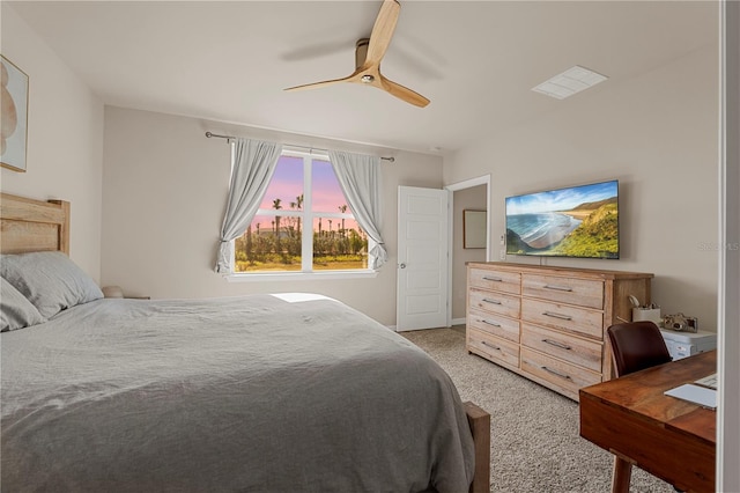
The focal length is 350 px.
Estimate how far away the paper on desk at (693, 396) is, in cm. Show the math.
Edges: (664, 392), (716, 406)
Real span ≈ 16.8 cm
Apparent span = √((716 - 664)² + (406 - 392)²) = 54 px
Distance = focal length × real span / apparent span = 350 × 16.8 / 54 = 108.9 cm
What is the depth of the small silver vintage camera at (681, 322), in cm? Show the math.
Edges: (661, 321), (697, 324)
Real span ≈ 25.6 cm
Apparent span = √((697 - 661)² + (324 - 321)²) = 36 px
Distance = focal length × real span / apparent span = 350 × 25.6 / 36 = 248.9 cm
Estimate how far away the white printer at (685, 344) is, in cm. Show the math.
Edges: (663, 338), (716, 341)
Real span ≈ 35.0 cm
Apparent span = √((716 - 663)² + (341 - 338)²) = 53 px
Distance = focal length × real span / apparent span = 350 × 35.0 / 53 = 231.1 cm
